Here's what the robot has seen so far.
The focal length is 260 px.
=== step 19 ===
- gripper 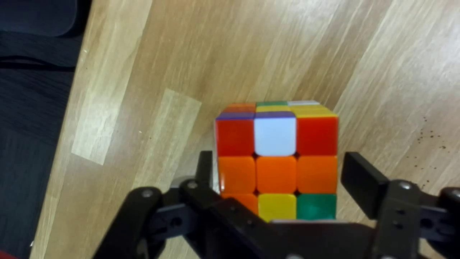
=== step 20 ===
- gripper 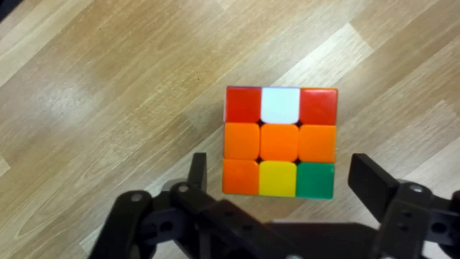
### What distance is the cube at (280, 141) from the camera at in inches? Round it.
Approx. 5 inches.

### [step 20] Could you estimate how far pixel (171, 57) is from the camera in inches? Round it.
Approx. 8 inches.

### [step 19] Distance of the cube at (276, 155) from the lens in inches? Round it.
Approx. 5 inches.

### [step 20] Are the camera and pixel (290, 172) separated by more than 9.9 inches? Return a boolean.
False

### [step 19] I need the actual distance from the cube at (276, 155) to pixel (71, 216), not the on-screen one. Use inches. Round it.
Approx. 7 inches.

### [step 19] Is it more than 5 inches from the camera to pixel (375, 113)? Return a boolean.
True

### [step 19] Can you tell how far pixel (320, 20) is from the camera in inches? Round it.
Approx. 6 inches.

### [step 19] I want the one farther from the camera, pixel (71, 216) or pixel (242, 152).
Pixel (71, 216).

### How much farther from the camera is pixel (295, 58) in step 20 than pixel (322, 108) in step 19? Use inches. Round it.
2 inches.

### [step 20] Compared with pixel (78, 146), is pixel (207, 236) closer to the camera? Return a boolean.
True

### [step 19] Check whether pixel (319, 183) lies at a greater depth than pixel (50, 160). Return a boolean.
False

